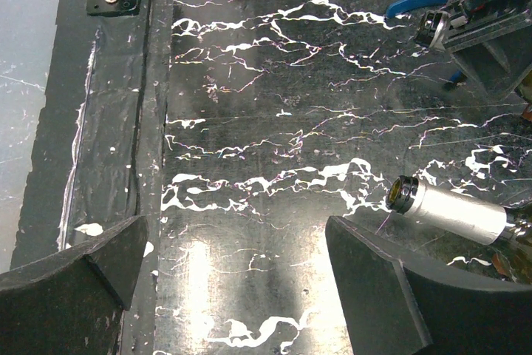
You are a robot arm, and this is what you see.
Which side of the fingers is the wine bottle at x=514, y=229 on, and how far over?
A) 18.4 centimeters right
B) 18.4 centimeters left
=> A) 18.4 centimeters right
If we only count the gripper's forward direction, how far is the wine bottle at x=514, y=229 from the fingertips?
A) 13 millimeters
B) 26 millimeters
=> B) 26 millimeters
